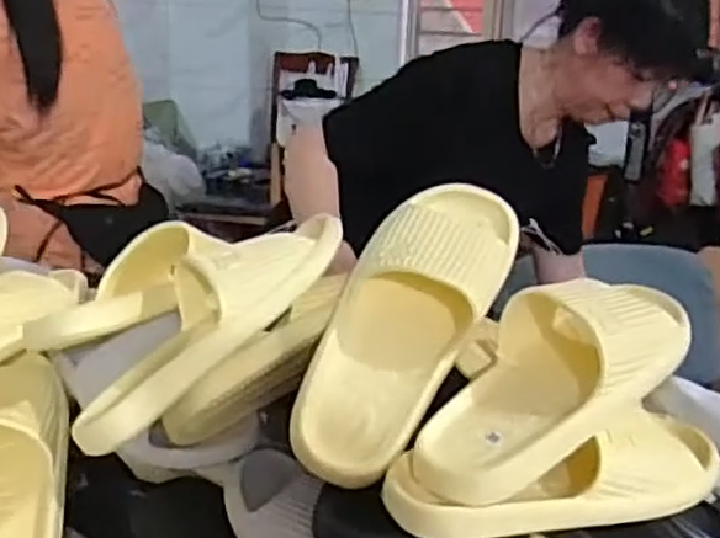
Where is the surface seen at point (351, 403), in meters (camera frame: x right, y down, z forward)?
(-0.006, 0.095, 0.575)

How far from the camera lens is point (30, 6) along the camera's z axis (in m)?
1.35

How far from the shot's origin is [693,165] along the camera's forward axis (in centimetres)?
271.4

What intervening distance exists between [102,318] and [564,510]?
360 mm

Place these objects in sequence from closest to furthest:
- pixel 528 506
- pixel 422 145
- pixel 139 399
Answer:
pixel 528 506 → pixel 139 399 → pixel 422 145

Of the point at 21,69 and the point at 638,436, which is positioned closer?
the point at 638,436

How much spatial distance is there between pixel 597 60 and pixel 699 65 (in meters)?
0.14

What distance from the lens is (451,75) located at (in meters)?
1.15

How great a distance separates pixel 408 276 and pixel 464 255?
2.08 inches

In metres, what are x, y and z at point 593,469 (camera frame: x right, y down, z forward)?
(0.154, 0.133, 0.542)

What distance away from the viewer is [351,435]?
0.57m

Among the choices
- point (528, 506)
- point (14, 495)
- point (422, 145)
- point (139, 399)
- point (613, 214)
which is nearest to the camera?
point (528, 506)

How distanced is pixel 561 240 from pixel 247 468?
88.9 centimetres

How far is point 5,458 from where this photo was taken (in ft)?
2.19

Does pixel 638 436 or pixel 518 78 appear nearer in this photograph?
pixel 638 436

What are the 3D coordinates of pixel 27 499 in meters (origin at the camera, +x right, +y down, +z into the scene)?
(-0.259, 0.180, 0.634)

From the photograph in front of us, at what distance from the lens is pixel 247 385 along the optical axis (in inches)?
23.89

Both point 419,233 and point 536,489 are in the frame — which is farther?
point 419,233

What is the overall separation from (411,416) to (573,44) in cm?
75.9

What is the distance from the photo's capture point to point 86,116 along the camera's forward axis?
56.29 inches

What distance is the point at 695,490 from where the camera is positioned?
55.6 cm

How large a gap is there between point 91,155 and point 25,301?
2.766 ft

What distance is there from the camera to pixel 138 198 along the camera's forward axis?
65.43 inches
